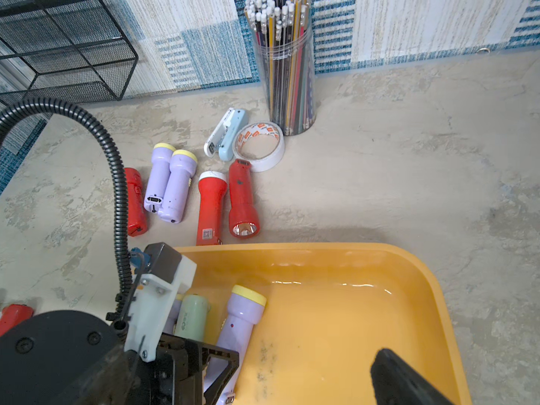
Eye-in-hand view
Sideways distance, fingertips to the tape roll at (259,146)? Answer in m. Right 0.013 m.
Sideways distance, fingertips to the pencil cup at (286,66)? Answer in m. Right 0.047 m.
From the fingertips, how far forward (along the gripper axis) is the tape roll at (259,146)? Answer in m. Around 0.417 m.
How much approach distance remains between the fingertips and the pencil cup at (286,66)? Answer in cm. Around 35.3 cm.
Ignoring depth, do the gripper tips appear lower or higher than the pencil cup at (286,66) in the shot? Lower.
